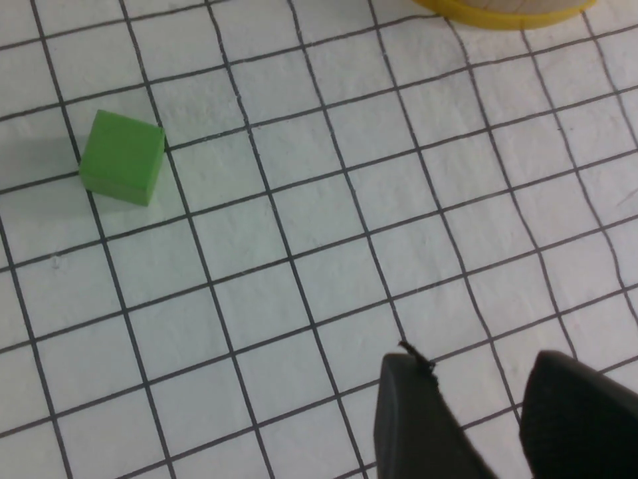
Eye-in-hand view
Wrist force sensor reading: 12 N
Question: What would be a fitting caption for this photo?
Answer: A green block rests on a white surface marked with a dark grid.

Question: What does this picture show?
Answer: A white surface with dark grid lines holds a green block, with part of a yellow-rimmed round object at the top edge and dark gripper fingers at the bottom right.

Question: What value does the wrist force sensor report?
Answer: The wrist force sensor reports 12 N.

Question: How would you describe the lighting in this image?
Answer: The lighting is soft and fairly even, with the gripper fingers looking very dark.

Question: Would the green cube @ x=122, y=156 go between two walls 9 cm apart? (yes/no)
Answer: yes

